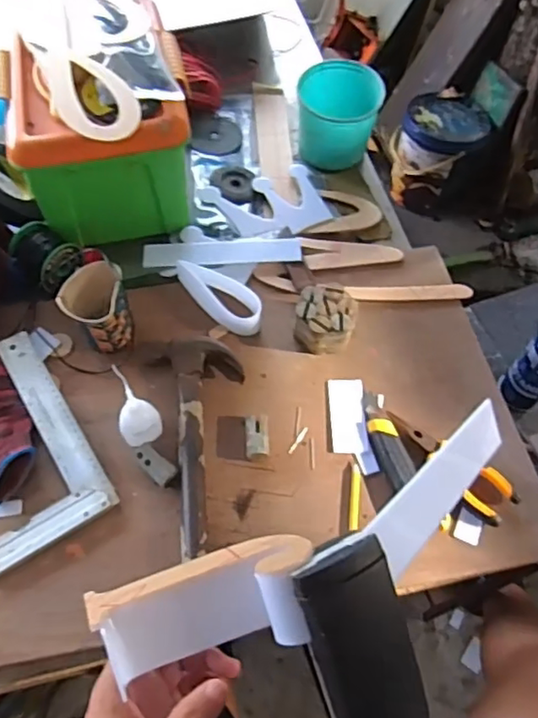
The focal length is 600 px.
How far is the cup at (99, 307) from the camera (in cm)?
70.7
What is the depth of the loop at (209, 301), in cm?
75.5
